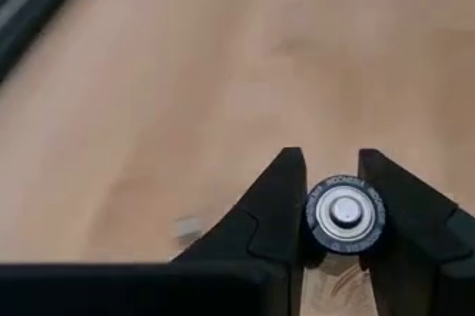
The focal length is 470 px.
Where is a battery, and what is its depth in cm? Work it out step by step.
Position in the image: (345, 208)
Edge pixels: (345, 175), (345, 253)
Size in the image = 253 - 175 = 78 px
True size ≈ 1.4 cm
Distance = focal length * true size / size in the image = 470 * 1.4 / 78 = 8.4 cm
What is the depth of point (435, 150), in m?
0.282
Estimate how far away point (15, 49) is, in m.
0.346
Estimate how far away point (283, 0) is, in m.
0.393
